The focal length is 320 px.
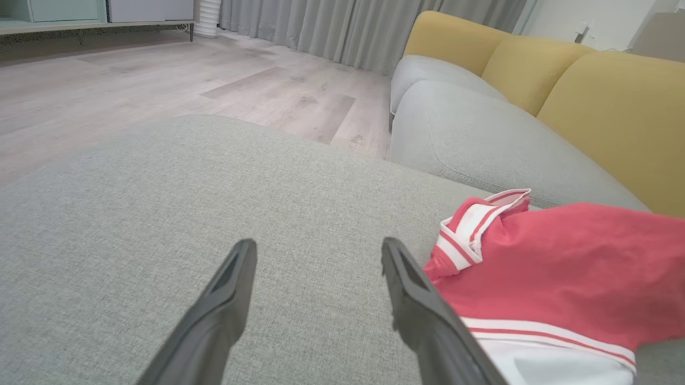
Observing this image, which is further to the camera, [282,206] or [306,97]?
[306,97]

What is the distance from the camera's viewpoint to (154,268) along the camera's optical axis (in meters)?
0.207

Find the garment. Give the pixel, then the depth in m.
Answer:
(552, 280), 0.242 m

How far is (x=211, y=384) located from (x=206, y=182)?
10.64 inches

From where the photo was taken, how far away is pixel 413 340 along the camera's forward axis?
0.081m

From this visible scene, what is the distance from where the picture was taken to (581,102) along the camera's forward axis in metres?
1.270

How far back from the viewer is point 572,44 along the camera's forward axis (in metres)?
1.618

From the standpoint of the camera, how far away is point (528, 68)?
1828mm

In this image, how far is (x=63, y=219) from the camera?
0.741 ft

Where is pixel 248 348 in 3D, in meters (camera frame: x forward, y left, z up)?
(0.179, 0.056, -0.093)

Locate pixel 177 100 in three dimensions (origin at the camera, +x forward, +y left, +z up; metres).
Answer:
(1.489, 0.779, 0.435)

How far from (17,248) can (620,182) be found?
3.848 ft

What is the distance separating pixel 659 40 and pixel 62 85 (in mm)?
2581

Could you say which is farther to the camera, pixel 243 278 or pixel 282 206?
pixel 282 206

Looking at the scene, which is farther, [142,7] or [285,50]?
[285,50]

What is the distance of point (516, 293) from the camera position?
24.1 centimetres

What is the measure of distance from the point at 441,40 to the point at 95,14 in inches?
92.25

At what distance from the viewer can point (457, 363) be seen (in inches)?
2.47
